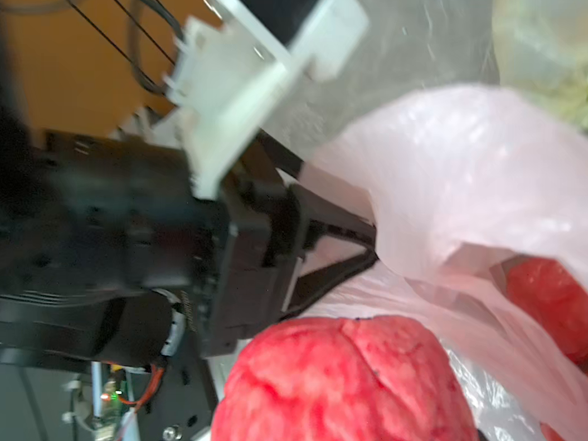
Camera-to-spot at pixel (x=326, y=423) range in inches?
Answer:
It's about 2.6 in away.
Checking: how far is the spot at pixel (x=203, y=330) from my camera right now in inches?
Answer:
Somewhere near 6.3 in.
Of the two, the spot at pixel (x=255, y=385) and the spot at pixel (x=174, y=328), which one is farther back?
Answer:
the spot at pixel (x=174, y=328)
Estimate the camera's range to the spot at pixel (x=168, y=190). I need it in inches.
Answer:
6.0 in.
